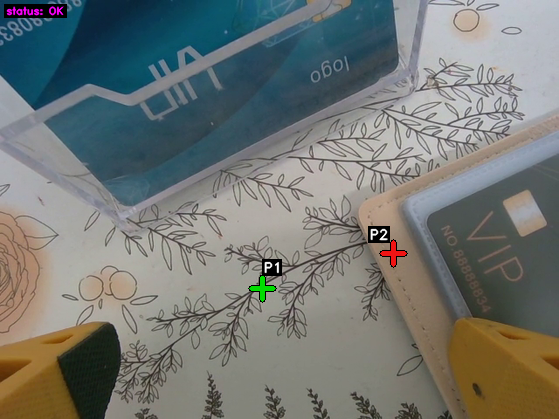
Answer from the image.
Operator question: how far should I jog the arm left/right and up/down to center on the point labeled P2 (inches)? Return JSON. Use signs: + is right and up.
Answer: {"right_in": 1.3, "up_in": 0.6}
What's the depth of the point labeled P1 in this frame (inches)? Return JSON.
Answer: {"answer_in": 4.2}
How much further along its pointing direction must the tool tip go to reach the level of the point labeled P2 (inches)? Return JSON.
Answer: {"answer_in": 0.8}
